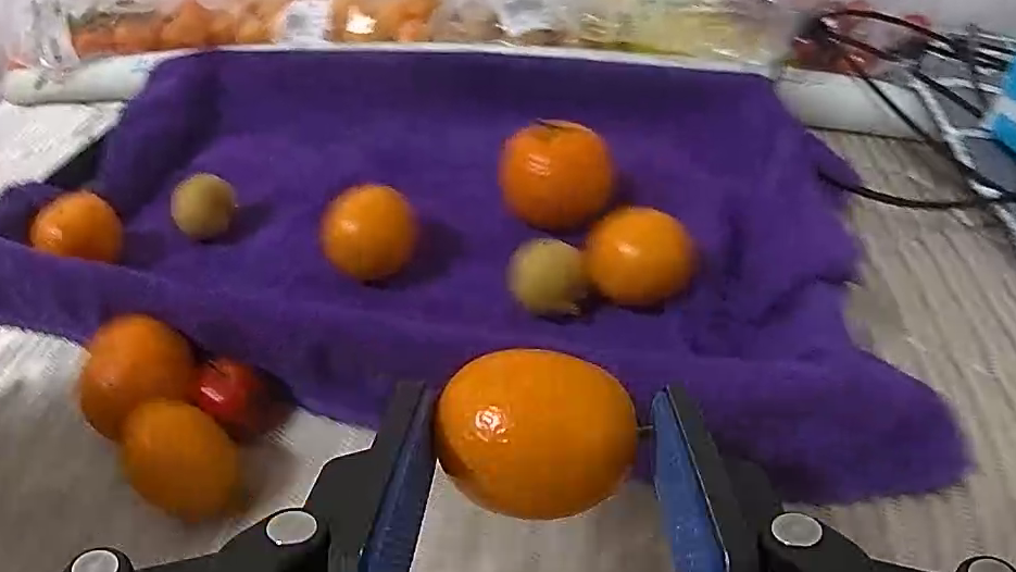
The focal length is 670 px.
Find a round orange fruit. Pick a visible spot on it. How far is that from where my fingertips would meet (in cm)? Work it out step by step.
Where the fingertips would meet: at (549, 416), depth: about 12.9 cm
Round orange fruit: at (537, 431), depth: about 10.7 cm
Ahead = object depth - fingertip depth = 10.7 - 12.9 = -2.2 cm
Right of the fingertips: about -0.2 cm
Down from the fingertips: about -0.4 cm
Total distance = sqrt(ahead^2 + right^2 + down^2) = sqrt((-2.2)^2 + (-0.2)^2 + (-0.4)^2) = 2.2 cm
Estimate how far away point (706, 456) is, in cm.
9.3
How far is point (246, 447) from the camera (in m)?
0.18
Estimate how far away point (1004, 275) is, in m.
0.24
